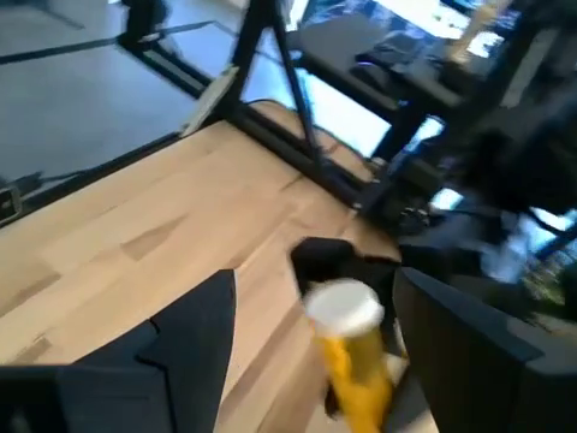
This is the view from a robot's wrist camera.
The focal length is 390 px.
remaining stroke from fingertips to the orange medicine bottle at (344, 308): 0.03 metres
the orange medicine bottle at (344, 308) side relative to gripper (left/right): right
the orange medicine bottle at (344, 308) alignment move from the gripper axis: right by 0.01 metres, down by 0.03 metres
